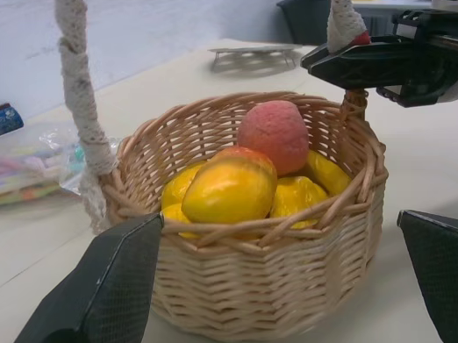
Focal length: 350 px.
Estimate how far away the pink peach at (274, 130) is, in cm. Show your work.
Actual size ~ 5.9 cm
Edges: (248, 111), (307, 155)
Size in the image = sqrt((307 - 248)**2 + (155 - 111)**2) = 74 px
Distance from the camera = focal length * actual size / size in the image = 350 * 5.9 / 74 = 27.9 cm
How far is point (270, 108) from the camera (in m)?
0.269
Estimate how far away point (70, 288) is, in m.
0.062
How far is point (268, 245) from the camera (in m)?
0.165
